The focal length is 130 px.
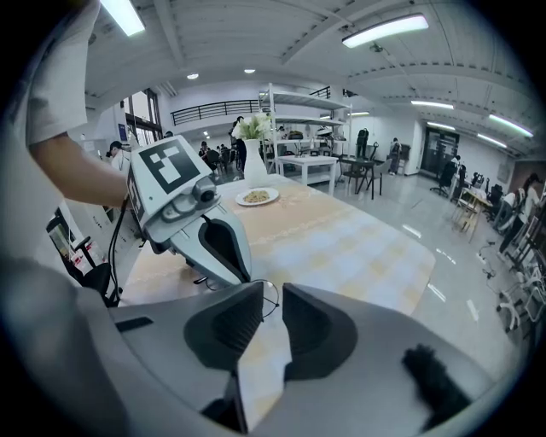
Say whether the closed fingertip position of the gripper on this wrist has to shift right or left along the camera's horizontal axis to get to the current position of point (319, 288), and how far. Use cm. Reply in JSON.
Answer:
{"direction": "right", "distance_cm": 6.9}

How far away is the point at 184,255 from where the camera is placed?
0.395ft

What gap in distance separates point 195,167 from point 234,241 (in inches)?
4.12

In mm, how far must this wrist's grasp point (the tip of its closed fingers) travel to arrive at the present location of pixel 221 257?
71

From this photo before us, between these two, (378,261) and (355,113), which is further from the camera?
(355,113)

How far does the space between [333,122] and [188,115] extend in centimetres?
488.4

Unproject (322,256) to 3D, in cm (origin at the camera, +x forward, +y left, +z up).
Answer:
(21.2, -8.1, -6.5)

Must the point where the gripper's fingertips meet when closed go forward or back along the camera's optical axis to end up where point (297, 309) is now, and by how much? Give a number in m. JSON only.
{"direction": "back", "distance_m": 0.025}

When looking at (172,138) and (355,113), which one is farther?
(355,113)

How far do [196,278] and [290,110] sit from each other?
186.81 inches

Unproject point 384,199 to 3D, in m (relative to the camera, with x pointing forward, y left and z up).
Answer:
(2.185, -2.255, 0.419)

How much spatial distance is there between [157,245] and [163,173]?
0.079m

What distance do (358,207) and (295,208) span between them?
2.137 meters

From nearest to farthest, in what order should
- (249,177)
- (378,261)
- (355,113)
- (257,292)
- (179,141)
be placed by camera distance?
(257,292)
(179,141)
(378,261)
(249,177)
(355,113)

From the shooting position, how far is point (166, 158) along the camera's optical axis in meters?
0.102

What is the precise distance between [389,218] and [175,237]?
244.3 centimetres

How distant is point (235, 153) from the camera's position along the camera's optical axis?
3201 mm

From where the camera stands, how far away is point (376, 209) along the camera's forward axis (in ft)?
6.204

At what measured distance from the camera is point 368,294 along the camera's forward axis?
0.461ft

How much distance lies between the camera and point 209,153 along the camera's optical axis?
3.284 meters

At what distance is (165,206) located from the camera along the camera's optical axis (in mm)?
111

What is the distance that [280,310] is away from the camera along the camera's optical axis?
143 millimetres

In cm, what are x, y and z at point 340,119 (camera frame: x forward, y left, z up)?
(247.8, -159.6, 247.2)

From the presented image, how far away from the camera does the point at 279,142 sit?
2.053 metres

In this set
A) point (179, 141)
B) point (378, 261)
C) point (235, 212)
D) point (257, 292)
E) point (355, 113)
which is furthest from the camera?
point (355, 113)

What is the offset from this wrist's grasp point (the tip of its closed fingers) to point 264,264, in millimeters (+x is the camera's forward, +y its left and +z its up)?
(103, 12, -23)
